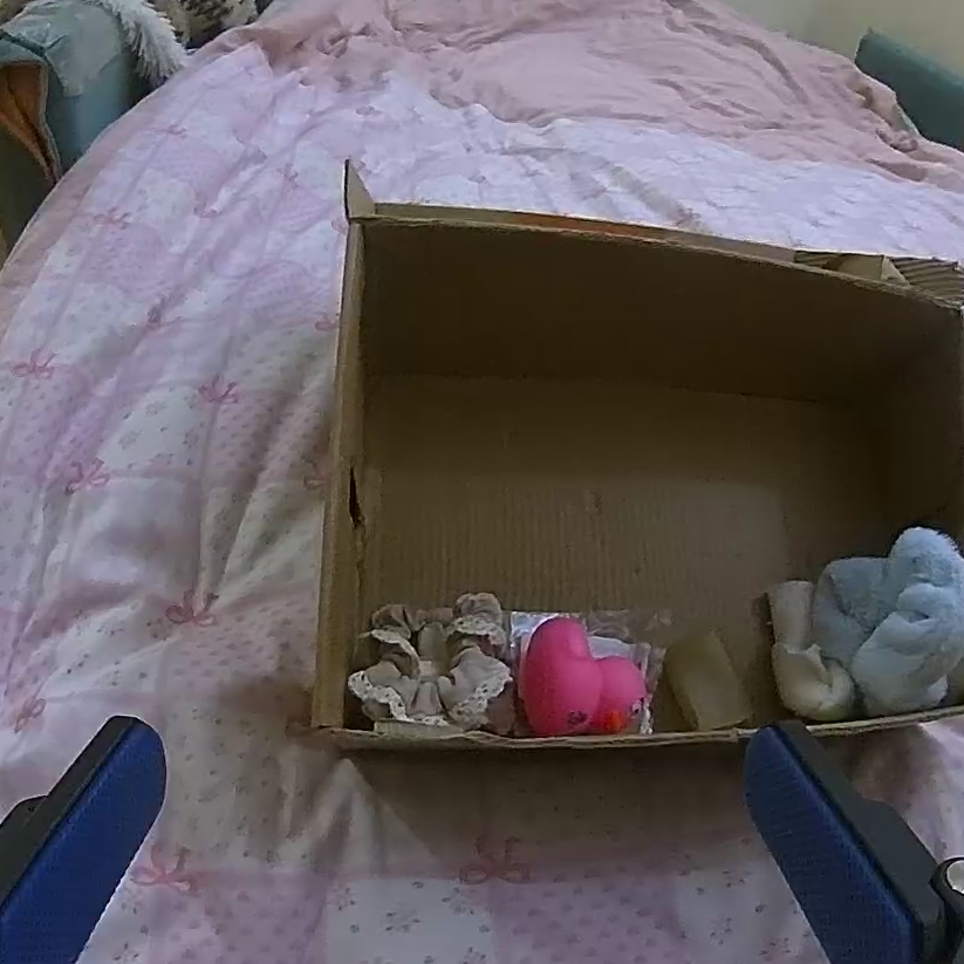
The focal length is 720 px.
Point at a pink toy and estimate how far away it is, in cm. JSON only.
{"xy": [569, 691], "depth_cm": 24.9}
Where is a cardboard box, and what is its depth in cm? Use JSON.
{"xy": [576, 411], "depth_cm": 35.0}
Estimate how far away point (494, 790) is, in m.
0.264
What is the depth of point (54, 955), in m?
0.066
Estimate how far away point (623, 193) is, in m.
0.651
